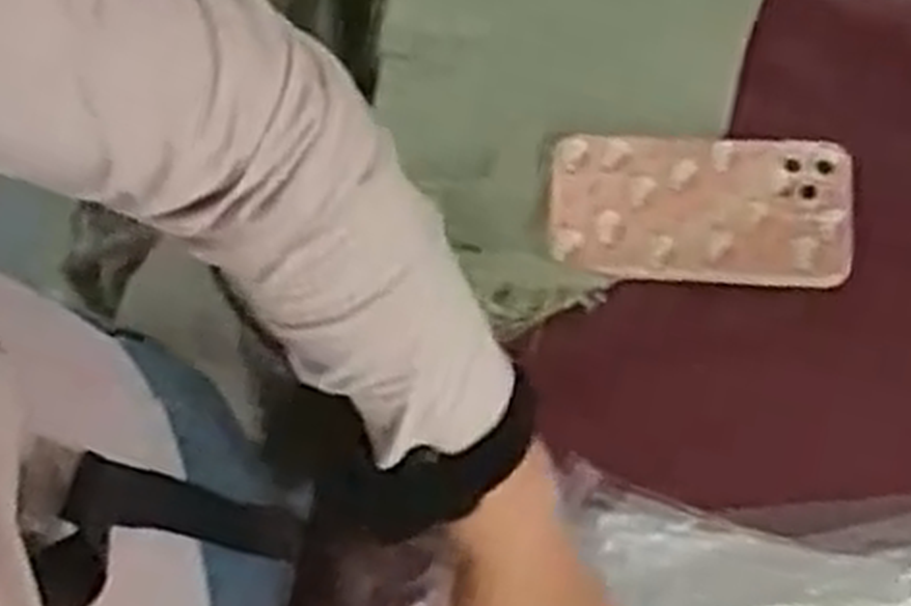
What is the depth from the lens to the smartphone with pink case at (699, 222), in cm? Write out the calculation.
Opposite edges: (546, 207), (853, 216)
Actual size parallel to the image plane ~ 16.9 cm
Size in pixels = sqrt((853 - 546)**2 + (216 - 207)**2) = 307 px
Focal length ~ 1320 px
Distance from the camera = focal length * actual size / size in pixels = 1320 * 16.9 / 307 = 72.7 cm
